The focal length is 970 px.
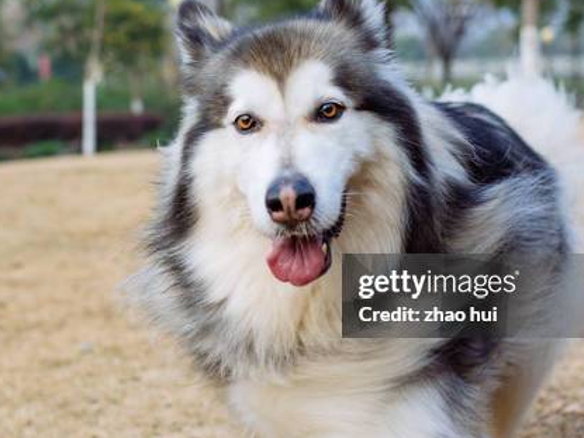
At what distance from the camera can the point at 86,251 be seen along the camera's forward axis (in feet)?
28.9

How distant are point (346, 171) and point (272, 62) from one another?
1.17ft

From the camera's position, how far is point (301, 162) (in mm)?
2259

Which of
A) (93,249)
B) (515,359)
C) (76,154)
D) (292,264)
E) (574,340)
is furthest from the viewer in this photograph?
(76,154)

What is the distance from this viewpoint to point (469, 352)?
2651 mm

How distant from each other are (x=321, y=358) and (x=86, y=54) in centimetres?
3554

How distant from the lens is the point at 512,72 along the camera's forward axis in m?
4.11

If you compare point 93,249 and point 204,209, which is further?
point 93,249

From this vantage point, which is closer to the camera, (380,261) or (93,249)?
(380,261)

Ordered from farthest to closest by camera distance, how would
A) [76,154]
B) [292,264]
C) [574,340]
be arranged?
[76,154]
[574,340]
[292,264]

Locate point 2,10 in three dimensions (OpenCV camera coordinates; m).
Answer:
(-11.79, -8.47, 39.00)

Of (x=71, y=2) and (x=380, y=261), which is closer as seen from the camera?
(x=380, y=261)

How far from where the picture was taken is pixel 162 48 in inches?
1312

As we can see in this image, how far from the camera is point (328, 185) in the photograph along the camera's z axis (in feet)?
7.43

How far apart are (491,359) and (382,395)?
0.43m

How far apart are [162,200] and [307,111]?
628 mm

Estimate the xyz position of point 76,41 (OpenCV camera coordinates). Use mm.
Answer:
(-8210, -6762, 36661)

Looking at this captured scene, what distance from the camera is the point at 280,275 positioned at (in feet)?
7.86

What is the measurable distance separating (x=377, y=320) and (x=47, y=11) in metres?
35.2

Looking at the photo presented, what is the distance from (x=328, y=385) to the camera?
2.55 m

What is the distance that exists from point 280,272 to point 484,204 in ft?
2.26

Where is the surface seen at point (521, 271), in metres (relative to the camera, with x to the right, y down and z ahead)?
(0.68, 0.15, 2.90)

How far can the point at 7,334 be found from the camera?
6126 millimetres
